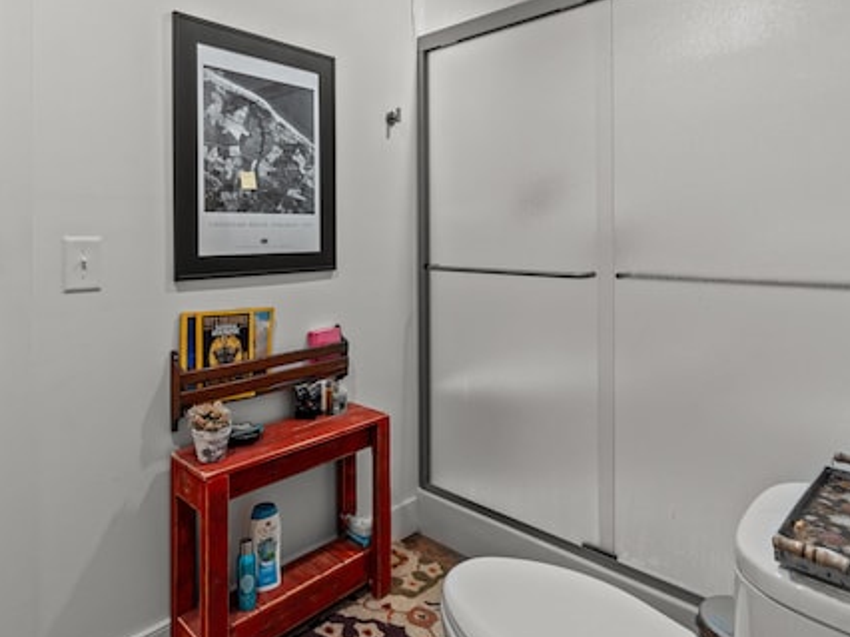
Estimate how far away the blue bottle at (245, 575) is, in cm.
165.2
